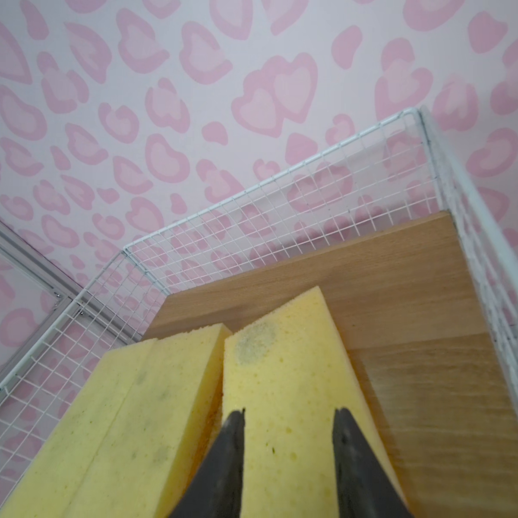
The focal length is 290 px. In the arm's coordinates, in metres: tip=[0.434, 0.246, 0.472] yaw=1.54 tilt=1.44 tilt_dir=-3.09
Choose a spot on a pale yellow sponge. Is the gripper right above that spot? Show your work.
Pale yellow sponge: pixel (287, 369)
Going straight down, the gripper lands at: (318, 454)
Error right in the picture: about -0.013 m
Error up in the picture: about 0.039 m
Picture right, in the arm's axes = (cos(yaw), sin(yaw)) = (cos(1.54), sin(1.54)) = (0.031, 1.000)
Picture up, in the arm's axes = (-sin(yaw), cos(yaw)) = (-1.000, 0.031)
Move = error right * picture right + error up * picture up = -0.013 * (0.031, 1.000) + 0.039 * (-1.000, 0.031) = (-0.039, -0.012) m
New position = tip + move = (0.434, 0.246) + (-0.039, -0.012) = (0.395, 0.234) m
Length of the move = sqrt((-0.039)^2 + (-0.012)^2) = 0.041 m
Lined up (within 0.02 m)? 0.041 >= 0.02, so no
